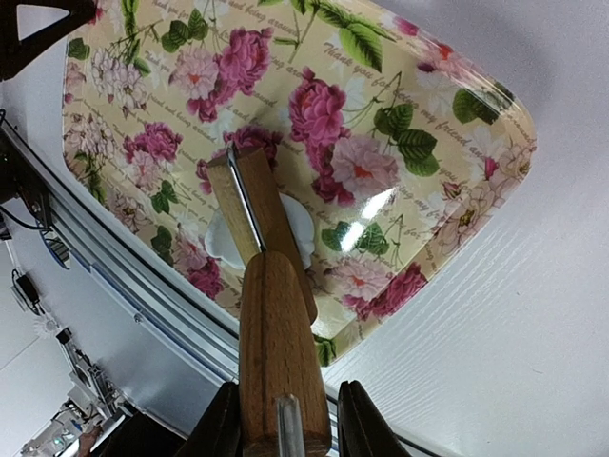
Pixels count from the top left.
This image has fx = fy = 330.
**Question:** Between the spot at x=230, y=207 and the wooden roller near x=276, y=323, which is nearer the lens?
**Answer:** The wooden roller near x=276, y=323

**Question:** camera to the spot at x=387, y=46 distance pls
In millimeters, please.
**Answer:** 117 mm

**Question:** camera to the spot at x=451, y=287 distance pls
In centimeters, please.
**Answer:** 16.1 cm

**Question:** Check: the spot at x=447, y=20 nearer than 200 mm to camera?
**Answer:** Yes

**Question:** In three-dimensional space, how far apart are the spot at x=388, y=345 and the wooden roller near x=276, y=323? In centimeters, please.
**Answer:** 12.7 cm

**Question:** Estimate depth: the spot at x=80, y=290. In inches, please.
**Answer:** 15.8 in

